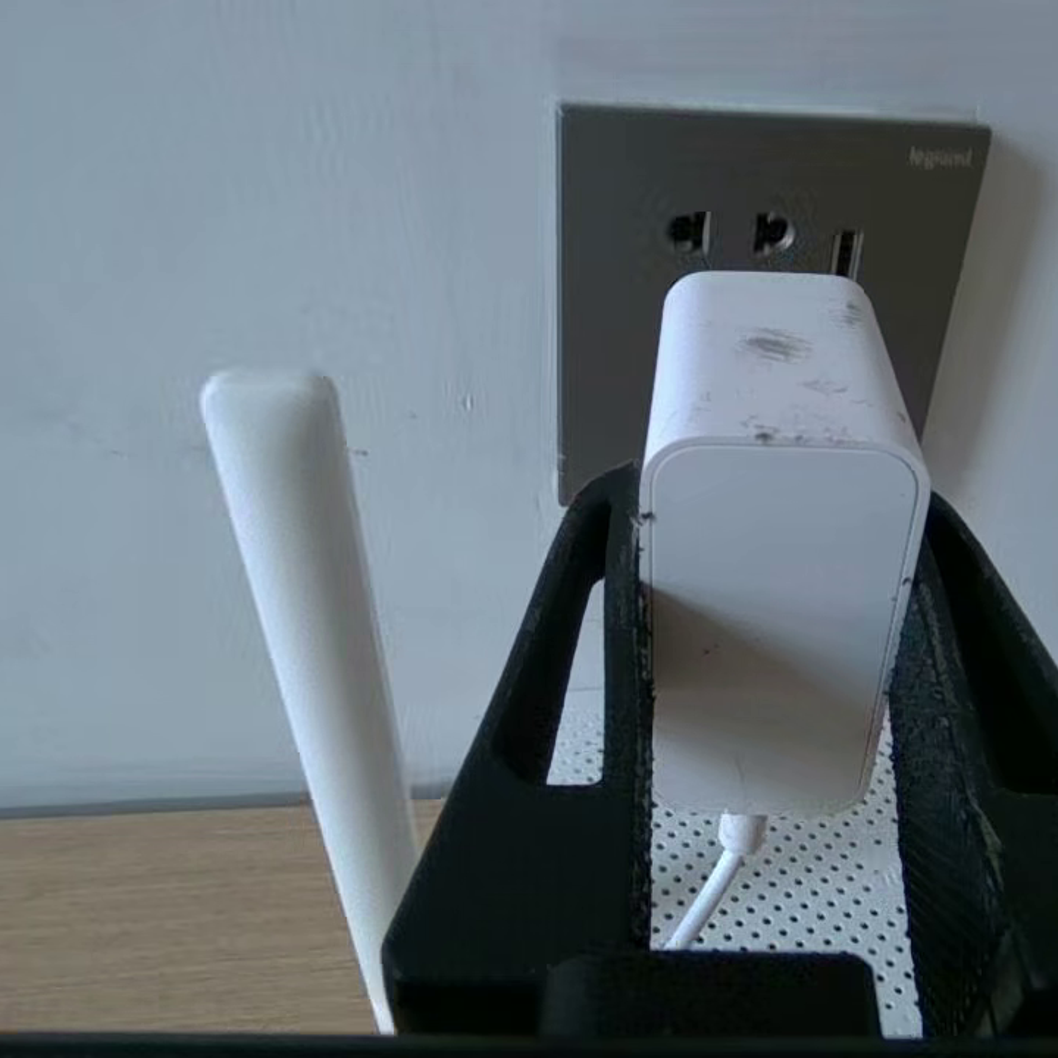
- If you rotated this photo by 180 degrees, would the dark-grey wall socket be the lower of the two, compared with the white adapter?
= yes
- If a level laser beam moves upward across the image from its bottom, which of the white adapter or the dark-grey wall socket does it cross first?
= the white adapter
